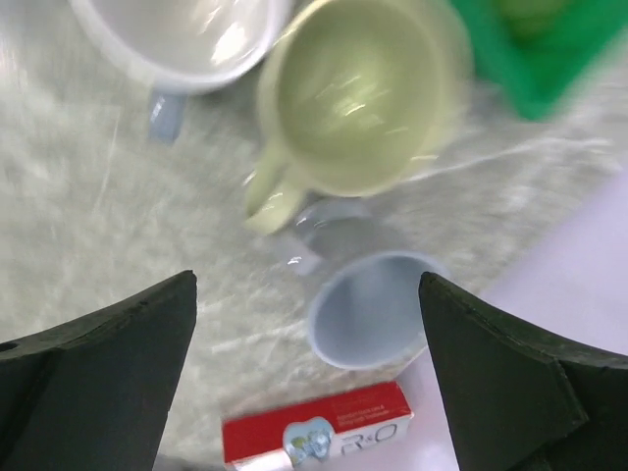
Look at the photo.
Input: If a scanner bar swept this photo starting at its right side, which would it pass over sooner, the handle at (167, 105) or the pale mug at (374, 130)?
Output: The pale mug
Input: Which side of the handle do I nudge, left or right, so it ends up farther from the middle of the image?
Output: Right
